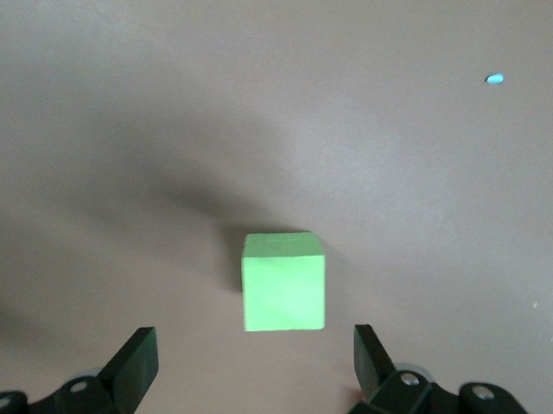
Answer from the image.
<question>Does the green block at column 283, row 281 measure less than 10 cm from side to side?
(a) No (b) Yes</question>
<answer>b</answer>
